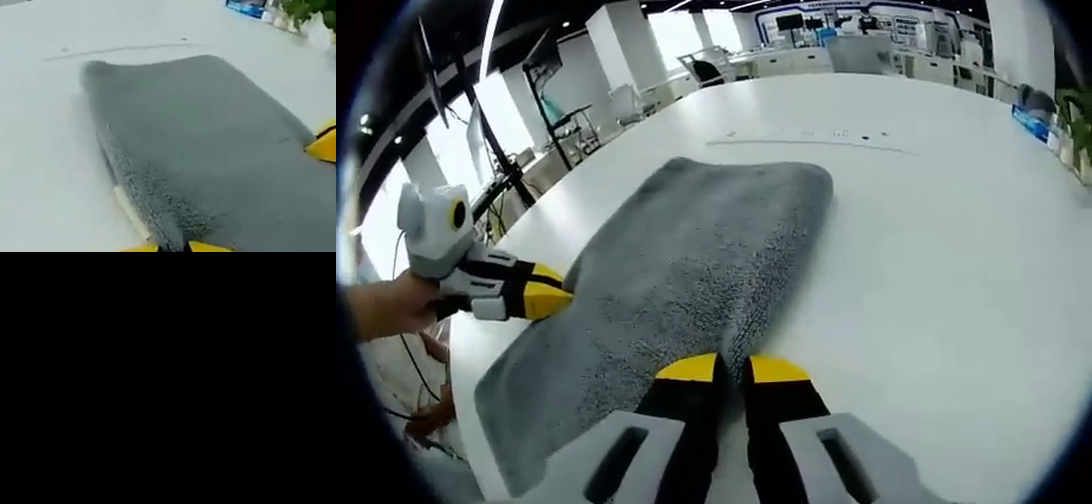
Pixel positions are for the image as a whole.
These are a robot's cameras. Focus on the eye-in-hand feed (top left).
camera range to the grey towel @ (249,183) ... 143 millimetres
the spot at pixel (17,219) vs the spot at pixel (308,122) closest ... the spot at pixel (17,219)
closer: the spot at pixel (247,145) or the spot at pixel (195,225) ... the spot at pixel (195,225)
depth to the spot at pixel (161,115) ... 181 millimetres
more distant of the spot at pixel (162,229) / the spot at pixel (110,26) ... the spot at pixel (110,26)
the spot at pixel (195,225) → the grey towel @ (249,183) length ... 48 millimetres
